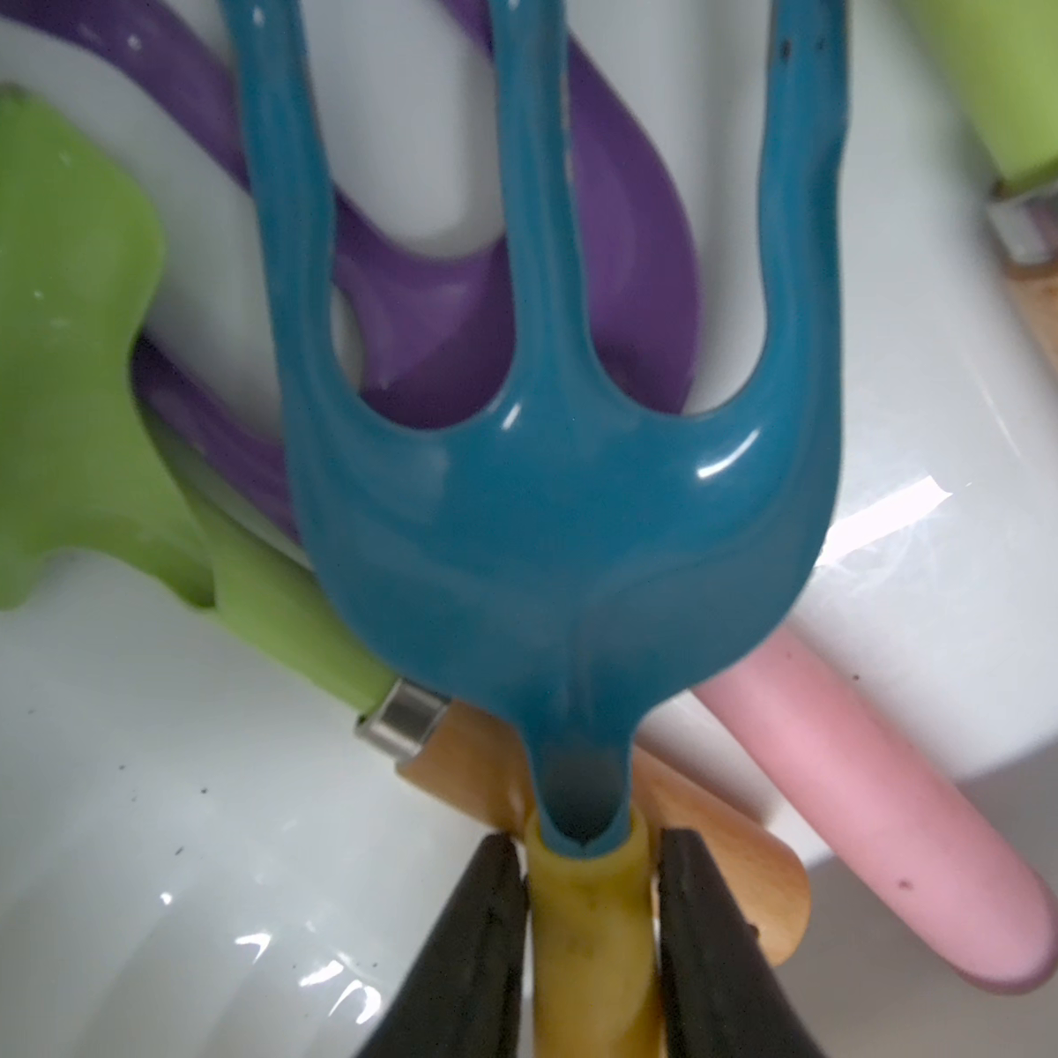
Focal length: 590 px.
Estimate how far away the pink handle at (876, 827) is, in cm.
9.5
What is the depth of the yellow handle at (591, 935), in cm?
7.7
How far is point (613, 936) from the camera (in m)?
0.075
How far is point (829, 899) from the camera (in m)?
0.134
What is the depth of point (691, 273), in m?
0.075
